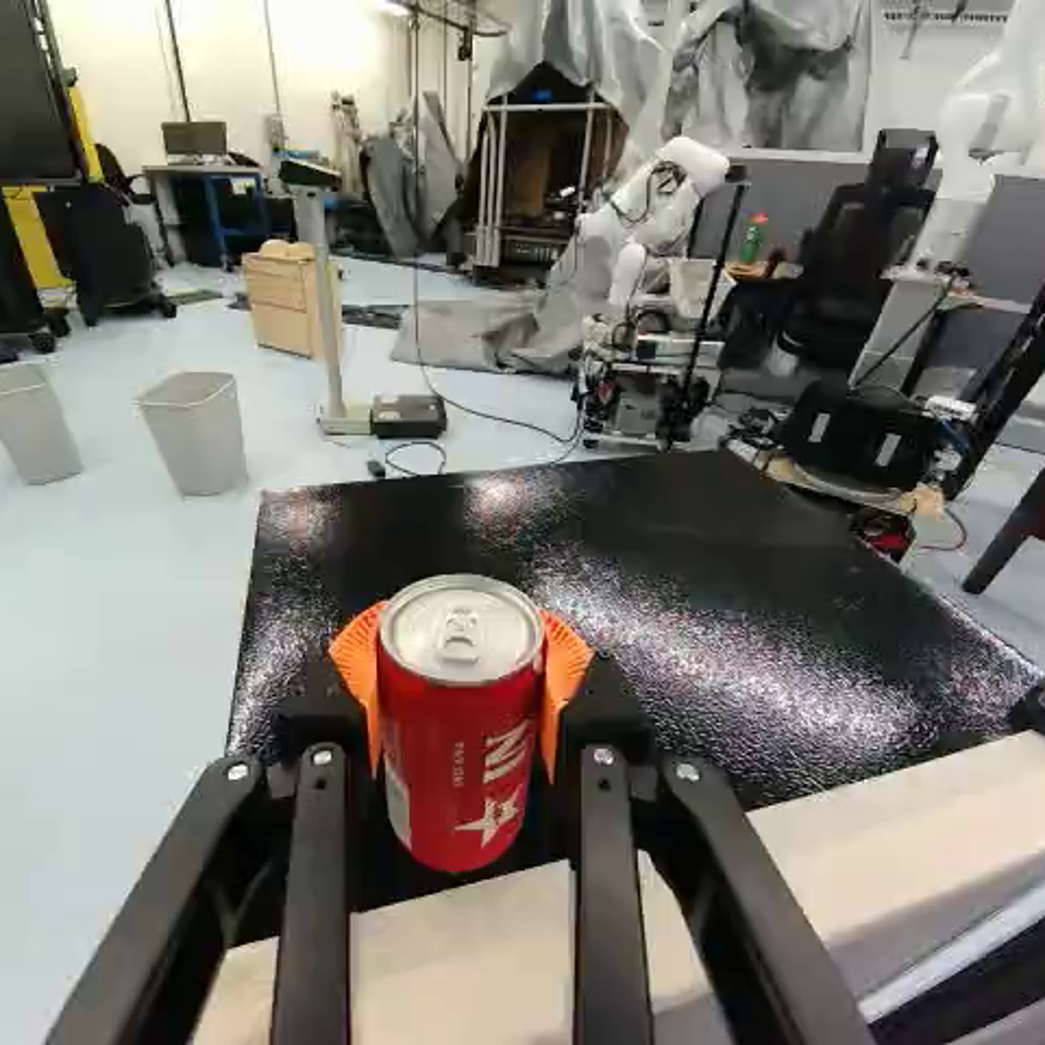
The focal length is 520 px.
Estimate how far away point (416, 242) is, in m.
7.174
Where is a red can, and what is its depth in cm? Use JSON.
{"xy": [462, 752], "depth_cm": 16.9}
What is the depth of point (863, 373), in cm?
151.9
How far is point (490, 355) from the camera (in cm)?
324.5
